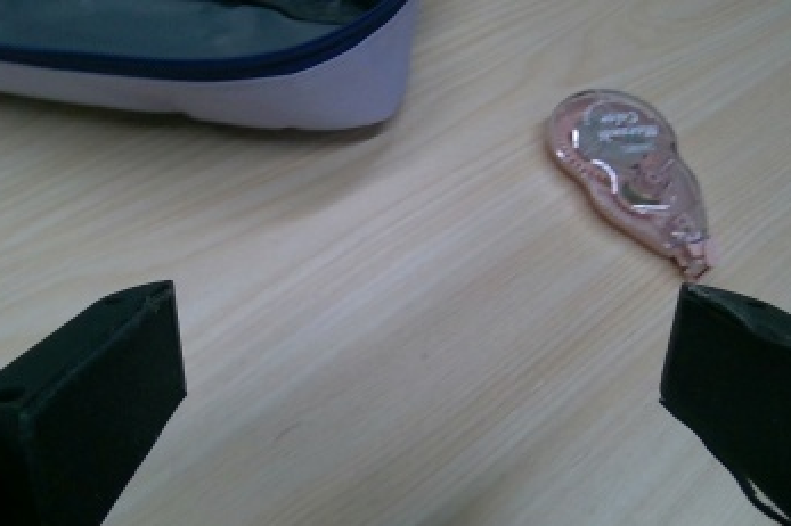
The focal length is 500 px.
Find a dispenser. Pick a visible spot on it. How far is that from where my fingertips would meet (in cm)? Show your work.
Where the fingertips would meet: pixel (420, 306), depth ~ 11.4 cm
Dispenser: pixel (632, 174), depth ~ 19.5 cm
Forward = object depth - fingertip depth = 19.5 - 11.4 = 8.1 cm
Right of the fingertips ~ 9.1 cm
Down from the fingertips ~ -4.7 cm
Distance = sqrt(forward**2 + right**2 + down**2) = sqrt(8.1**2 + 9.1**2 + (-4.7)**2) = 13.1 cm
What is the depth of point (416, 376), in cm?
15.4
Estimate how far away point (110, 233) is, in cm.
17.8
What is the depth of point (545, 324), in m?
0.166
